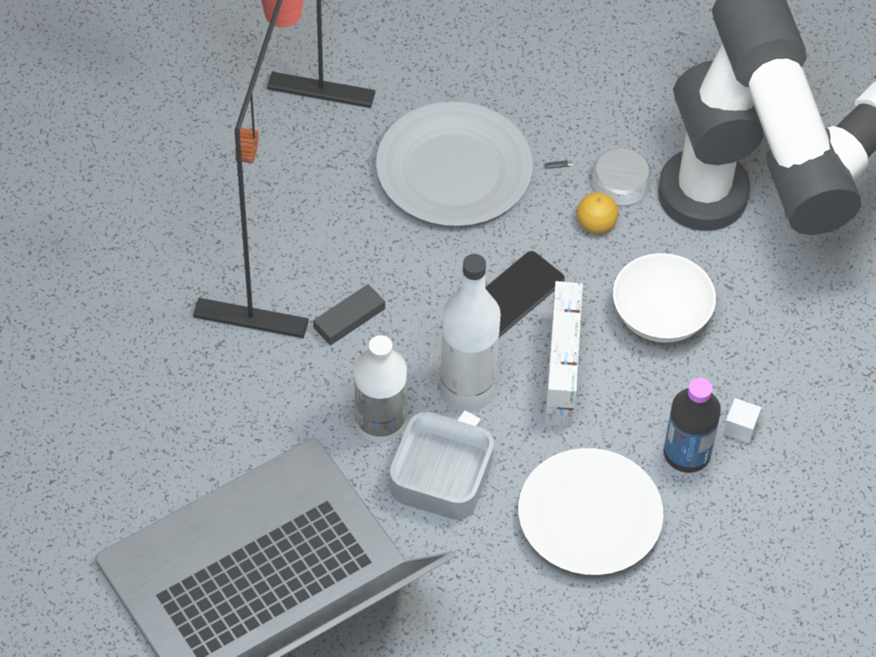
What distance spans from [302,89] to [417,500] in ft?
2.401

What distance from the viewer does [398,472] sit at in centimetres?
330.4

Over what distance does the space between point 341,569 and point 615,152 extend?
78.4cm

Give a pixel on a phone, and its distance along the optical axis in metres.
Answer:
(523, 287), 3.482 metres

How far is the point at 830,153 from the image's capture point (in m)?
3.291

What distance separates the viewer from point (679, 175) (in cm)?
355.2

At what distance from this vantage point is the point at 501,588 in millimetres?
3224

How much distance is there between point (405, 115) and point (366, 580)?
77.3 cm

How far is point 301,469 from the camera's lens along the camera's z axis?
330.3 centimetres

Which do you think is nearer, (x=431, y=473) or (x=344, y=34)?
(x=431, y=473)

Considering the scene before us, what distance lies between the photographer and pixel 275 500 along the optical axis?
327.6cm

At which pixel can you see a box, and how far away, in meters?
(563,354), 3.321 meters

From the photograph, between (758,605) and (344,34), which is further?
(344,34)

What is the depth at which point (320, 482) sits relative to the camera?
129.65 inches

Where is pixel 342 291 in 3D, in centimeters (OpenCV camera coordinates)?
(-13.5, -5.2, 348.2)

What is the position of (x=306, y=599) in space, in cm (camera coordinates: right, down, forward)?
(-17.2, 35.3, 319.4)

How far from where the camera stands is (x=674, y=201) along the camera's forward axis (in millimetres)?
3539

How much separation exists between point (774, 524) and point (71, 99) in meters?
1.227

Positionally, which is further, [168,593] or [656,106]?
[656,106]
